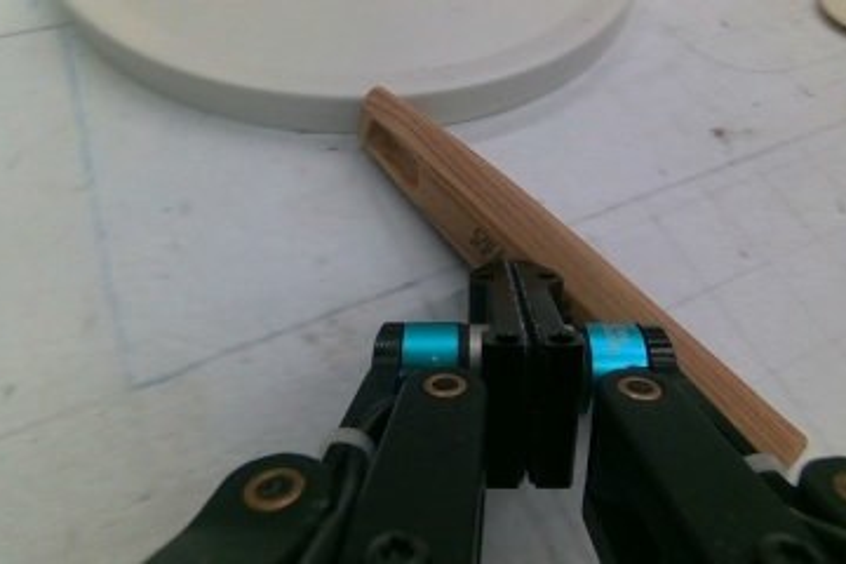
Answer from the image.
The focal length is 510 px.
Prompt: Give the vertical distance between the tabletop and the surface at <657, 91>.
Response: 0.0 cm

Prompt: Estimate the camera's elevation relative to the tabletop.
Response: 10.6 cm

